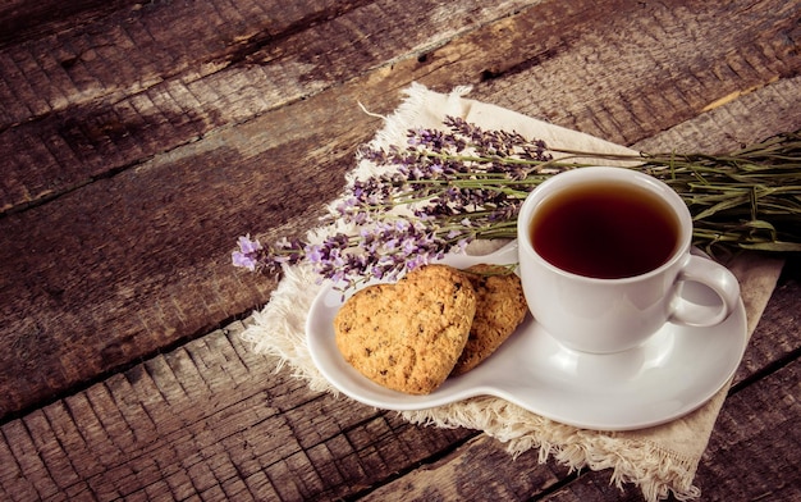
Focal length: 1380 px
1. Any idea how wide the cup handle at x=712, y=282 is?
0.031 meters
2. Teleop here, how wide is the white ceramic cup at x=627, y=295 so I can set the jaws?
0.089 meters
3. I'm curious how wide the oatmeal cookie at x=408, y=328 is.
0.074 meters
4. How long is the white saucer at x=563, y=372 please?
0.212 meters
